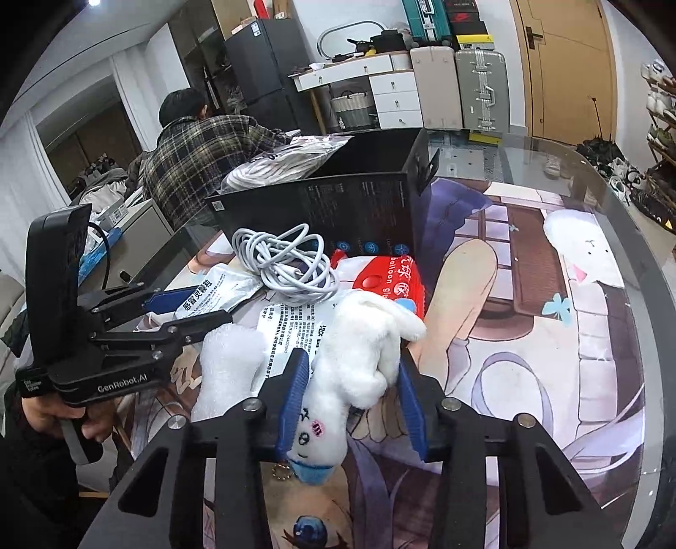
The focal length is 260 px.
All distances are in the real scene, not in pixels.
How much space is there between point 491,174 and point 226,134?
74.6cm

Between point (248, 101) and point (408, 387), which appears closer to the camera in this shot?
point (408, 387)

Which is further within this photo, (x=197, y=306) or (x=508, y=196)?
(x=508, y=196)

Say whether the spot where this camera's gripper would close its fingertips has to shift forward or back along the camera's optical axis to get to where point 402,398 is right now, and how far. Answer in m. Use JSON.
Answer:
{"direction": "back", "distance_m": 0.033}

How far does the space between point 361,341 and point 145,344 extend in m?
0.13

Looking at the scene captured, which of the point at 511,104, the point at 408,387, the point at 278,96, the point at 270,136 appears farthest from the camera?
the point at 278,96

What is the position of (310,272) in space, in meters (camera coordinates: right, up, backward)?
(-0.022, 0.011, -0.142)

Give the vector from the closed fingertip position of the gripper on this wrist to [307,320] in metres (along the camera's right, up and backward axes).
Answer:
(-0.026, 0.020, -0.016)

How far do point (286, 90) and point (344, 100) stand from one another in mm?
513

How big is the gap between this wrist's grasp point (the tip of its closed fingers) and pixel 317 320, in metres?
0.03

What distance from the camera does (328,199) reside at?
15.7cm

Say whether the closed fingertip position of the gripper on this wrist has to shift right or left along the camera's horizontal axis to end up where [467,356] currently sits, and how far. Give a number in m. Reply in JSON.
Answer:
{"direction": "right", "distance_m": 0.062}

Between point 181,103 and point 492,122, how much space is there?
1.76m

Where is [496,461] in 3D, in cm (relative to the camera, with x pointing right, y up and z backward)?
(6.7, -7.9, -8.7)

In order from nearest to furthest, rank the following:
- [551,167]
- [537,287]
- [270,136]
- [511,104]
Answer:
[537,287] → [551,167] → [270,136] → [511,104]

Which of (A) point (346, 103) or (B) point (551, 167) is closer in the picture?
(B) point (551, 167)

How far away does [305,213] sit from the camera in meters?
0.17

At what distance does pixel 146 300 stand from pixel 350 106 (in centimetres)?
214.6

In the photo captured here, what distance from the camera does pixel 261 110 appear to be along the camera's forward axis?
74.38 inches

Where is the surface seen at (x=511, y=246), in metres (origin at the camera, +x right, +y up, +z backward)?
(0.126, 0.036, -0.174)

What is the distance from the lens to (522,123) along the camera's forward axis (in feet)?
4.85

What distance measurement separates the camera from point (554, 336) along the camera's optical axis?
4.67 inches

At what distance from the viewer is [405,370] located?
3.90 inches

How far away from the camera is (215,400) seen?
9.9 cm

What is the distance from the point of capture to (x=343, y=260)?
0.559 ft

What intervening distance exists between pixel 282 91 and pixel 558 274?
2384mm

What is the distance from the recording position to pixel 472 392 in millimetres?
114
